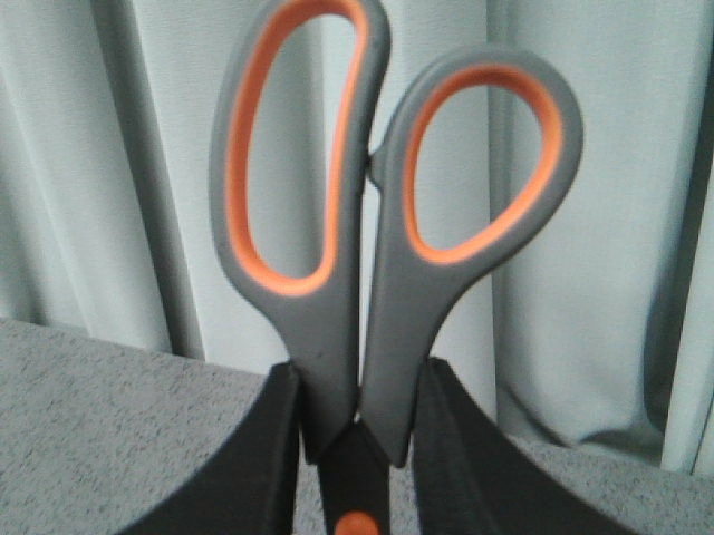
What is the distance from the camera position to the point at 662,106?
0.992ft

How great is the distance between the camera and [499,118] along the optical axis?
0.346 meters

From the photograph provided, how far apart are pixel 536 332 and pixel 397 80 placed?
0.219 m

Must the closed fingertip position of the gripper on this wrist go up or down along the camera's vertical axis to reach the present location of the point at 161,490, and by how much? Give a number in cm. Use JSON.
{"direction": "down", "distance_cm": 12.1}

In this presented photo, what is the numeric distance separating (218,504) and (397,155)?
71mm

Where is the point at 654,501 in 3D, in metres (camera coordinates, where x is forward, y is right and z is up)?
(0.354, 0.188, -0.157)

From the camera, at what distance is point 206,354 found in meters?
0.470

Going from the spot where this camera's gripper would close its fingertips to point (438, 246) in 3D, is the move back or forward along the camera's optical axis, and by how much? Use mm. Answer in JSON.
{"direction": "forward", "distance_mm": 232}

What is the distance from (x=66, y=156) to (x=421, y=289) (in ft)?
1.225

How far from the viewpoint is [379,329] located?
11.1cm

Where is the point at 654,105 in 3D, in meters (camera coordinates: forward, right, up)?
(0.304, 0.162, 0.083)

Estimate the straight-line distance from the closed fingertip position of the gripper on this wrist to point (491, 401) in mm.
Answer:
321

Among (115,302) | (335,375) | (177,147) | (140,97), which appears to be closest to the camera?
(335,375)

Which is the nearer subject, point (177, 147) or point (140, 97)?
point (177, 147)

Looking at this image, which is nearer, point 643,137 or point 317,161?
point 643,137

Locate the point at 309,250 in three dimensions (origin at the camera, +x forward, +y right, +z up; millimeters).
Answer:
(423, -40, 5)

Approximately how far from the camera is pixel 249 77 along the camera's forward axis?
11.0 cm

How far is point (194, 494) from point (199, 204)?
0.342 metres

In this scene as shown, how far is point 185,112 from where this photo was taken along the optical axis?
35.6cm

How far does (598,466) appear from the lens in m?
0.377

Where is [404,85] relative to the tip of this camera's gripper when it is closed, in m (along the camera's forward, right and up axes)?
(0.182, 0.023, 0.125)

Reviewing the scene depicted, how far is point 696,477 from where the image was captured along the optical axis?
0.369 m

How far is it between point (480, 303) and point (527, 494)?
0.315 meters

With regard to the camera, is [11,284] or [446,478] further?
[11,284]

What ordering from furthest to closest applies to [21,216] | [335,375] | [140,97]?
[21,216] > [140,97] > [335,375]

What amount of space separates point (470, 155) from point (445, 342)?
5.38 inches

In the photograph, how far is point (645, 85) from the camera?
30.2 cm
